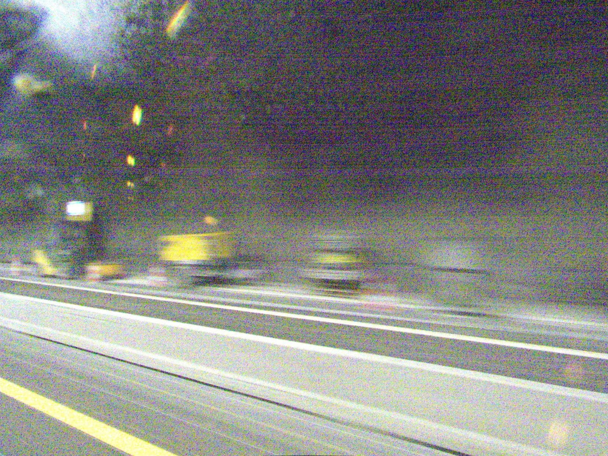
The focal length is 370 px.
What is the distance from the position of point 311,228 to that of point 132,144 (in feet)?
27.0

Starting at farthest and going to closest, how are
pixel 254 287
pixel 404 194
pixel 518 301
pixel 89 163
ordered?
pixel 89 163 → pixel 254 287 → pixel 404 194 → pixel 518 301

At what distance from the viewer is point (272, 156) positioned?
1201 cm

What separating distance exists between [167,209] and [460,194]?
11420mm

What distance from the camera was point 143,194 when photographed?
16147 millimetres

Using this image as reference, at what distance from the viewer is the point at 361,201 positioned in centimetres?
1093

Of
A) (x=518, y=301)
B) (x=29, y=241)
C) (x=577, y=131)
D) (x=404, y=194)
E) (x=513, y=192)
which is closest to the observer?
(x=518, y=301)

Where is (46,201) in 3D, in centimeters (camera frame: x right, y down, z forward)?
(-1405, -140, 2055)

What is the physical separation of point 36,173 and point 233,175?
43.4ft

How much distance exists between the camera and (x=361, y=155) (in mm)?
10534

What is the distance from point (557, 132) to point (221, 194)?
1029cm

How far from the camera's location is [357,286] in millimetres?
9448

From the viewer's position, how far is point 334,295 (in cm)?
958

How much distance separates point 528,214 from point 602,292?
2.12 meters

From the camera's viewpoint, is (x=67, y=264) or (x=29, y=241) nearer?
(x=67, y=264)

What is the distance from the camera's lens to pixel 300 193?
11.9 m

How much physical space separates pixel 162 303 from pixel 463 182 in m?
7.88

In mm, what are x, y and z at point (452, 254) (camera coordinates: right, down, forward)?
(2883, 499, 7224)

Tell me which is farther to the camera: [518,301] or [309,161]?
[309,161]

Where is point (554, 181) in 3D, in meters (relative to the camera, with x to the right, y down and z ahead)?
(5.64, -1.01, 8.38)

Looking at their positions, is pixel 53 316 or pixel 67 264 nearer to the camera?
pixel 53 316

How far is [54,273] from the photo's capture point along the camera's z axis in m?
15.7

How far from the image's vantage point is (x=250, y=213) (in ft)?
43.4
